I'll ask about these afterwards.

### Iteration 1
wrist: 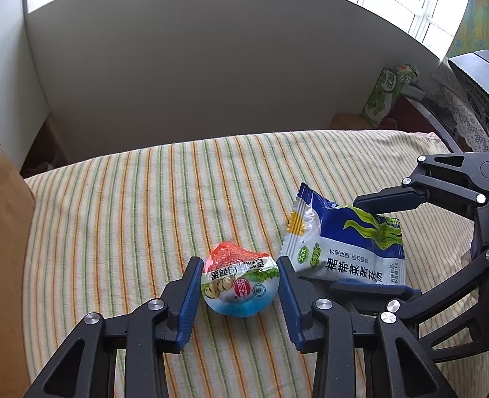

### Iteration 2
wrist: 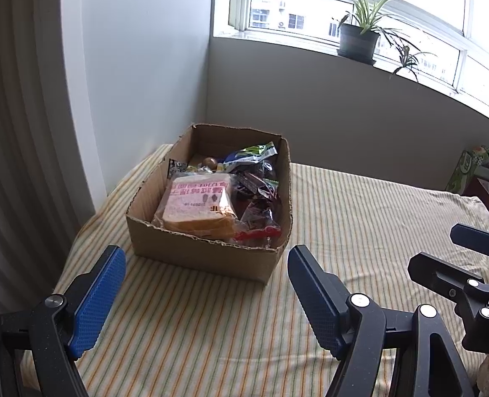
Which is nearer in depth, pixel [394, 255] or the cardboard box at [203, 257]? cardboard box at [203, 257]
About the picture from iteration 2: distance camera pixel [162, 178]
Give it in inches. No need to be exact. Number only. 13
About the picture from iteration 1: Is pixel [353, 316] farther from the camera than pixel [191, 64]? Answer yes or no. No
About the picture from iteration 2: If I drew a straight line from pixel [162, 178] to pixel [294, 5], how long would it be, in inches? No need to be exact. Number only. 58
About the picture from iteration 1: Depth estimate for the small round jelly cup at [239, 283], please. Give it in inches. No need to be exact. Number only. 4
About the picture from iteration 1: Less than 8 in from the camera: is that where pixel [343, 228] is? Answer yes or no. Yes
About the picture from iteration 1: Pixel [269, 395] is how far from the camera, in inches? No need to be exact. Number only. 3
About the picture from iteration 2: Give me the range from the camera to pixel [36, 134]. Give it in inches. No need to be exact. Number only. 9
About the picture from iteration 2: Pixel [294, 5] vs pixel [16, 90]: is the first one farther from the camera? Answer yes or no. Yes
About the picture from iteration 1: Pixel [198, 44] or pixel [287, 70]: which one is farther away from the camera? pixel [287, 70]
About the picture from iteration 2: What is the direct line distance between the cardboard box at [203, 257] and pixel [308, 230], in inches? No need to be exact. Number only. 6
